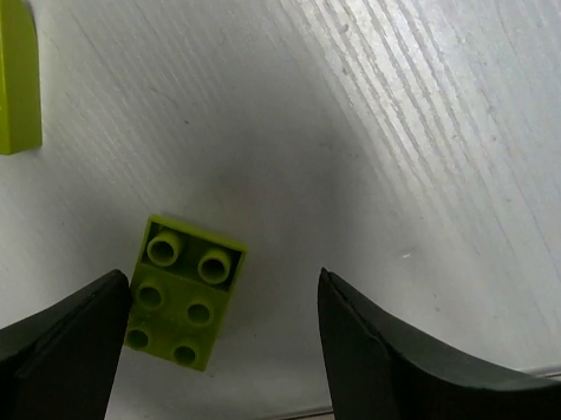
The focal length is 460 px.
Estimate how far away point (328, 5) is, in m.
0.13
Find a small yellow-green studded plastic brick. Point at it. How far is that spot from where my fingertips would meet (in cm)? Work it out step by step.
Where the fingertips would meet: at (222, 281), depth ≈ 14.9 cm
Small yellow-green studded plastic brick: at (186, 294), depth ≈ 14.3 cm
Forward = object depth - fingertip depth = 14.3 - 14.9 = -0.6 cm
Right of the fingertips ≈ -1.1 cm
Down from the fingertips ≈ 0.3 cm
Distance = √(forward² + right² + down²) = √((-0.6)² + (-1.1)² + 0.3²) = 1.3 cm
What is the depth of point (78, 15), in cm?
13.7
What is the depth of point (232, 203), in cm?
15.2
